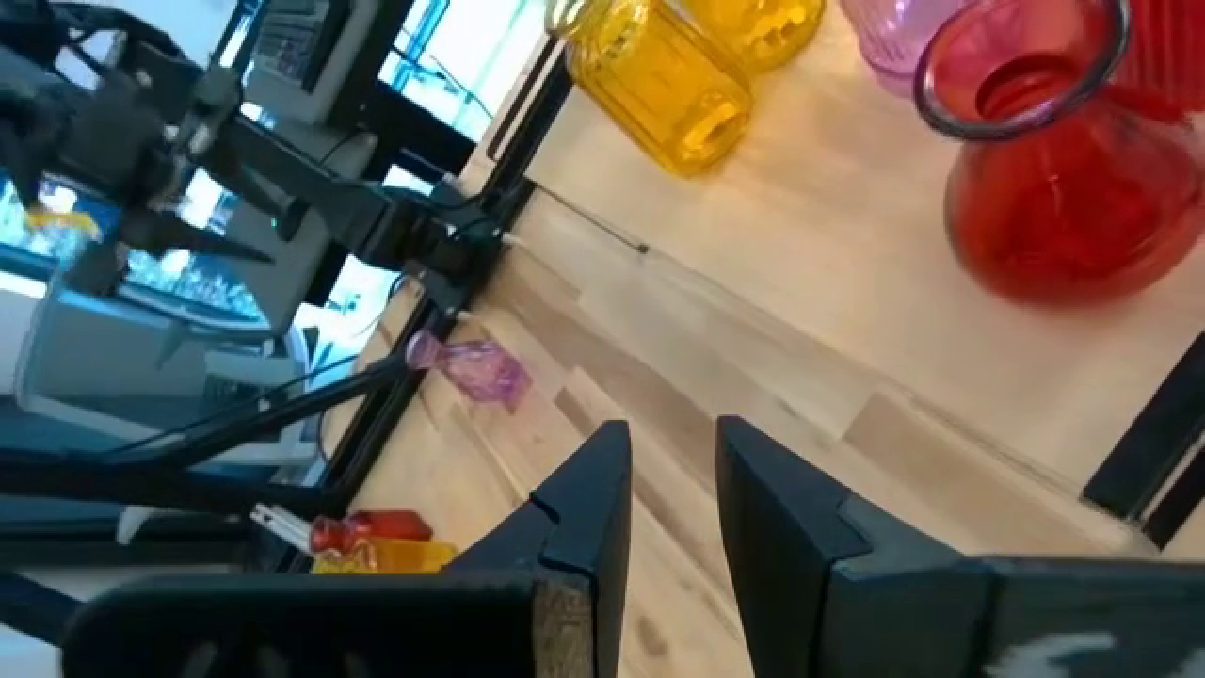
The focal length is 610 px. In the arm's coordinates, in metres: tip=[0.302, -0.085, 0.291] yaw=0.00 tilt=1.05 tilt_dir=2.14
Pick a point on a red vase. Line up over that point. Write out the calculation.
Red vase: at (1045, 170)
Going straight down, the gripper lands at: (948, 539)
Gap right in the picture: about 0.064 m
Gap up in the picture: about 0.078 m
Picture right, in the arm's axes = (cos(yaw), sin(yaw)) = (cos(0.00), sin(0.00)) = (1.000, 0.000)
Picture up, in the arm's axes = (-sin(yaw), cos(yaw)) = (0.000, 1.000)
Move = gap right * picture right + gap up * picture up = 0.064 * (1.000, 0.000) + 0.078 * (0.000, 1.000) = (0.064, 0.078) m
Target = tip + move = (0.302, -0.085) + (0.064, 0.078) = (0.366, -0.007) m
Length of the move = sqrt(0.064^2 + 0.078^2) = 0.101 m
Lined up to begin with (within 0.02 m)? 0.101 >= 0.02, so no
